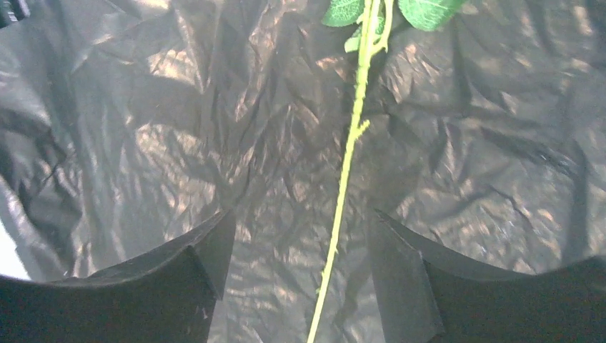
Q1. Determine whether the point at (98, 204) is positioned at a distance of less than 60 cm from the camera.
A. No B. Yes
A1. B

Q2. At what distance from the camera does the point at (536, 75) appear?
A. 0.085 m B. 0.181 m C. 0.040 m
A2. B

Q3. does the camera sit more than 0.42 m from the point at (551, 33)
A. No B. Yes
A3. A

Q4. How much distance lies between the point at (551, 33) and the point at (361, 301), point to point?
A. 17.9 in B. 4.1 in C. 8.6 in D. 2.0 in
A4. C

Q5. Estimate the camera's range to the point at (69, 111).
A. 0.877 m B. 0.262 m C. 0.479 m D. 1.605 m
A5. B

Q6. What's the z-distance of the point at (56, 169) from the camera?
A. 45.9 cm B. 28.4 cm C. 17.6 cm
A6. B

